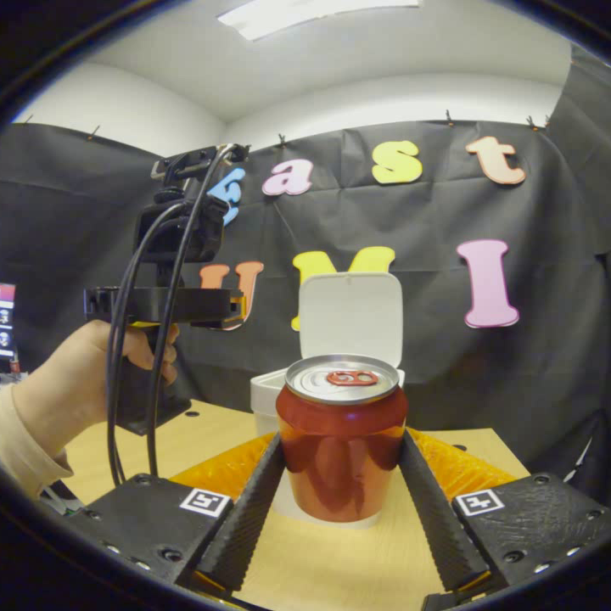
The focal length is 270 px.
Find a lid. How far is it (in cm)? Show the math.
Position in the image: (350, 299)
Endpoints: (300, 319), (402, 319)
Span in pixels = 402 - 300 = 102 px
Physical span ~ 19.2 cm
Distance = focal length * physical span / span in pixels = 270 * 19.2 / 102 = 50.8 cm
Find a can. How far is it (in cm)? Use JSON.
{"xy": [343, 406], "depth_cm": 10.0}
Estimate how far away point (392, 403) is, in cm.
10.9
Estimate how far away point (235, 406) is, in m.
0.923
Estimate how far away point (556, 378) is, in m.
0.618
